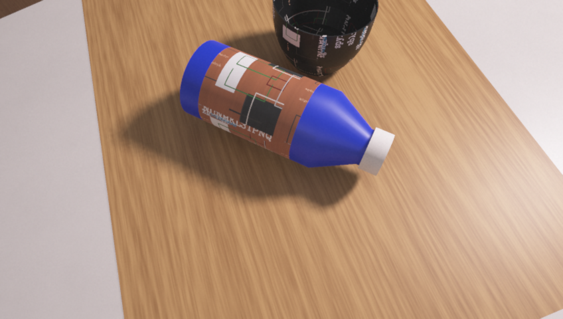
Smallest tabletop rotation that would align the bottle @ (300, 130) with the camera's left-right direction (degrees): 27°
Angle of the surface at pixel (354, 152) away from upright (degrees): 28°
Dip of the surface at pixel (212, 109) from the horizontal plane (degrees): 70°
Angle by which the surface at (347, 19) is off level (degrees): 71°
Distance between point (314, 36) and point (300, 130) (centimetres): 7.6 cm
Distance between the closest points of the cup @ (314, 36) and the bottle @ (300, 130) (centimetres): 2.3 cm
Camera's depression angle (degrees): 61°
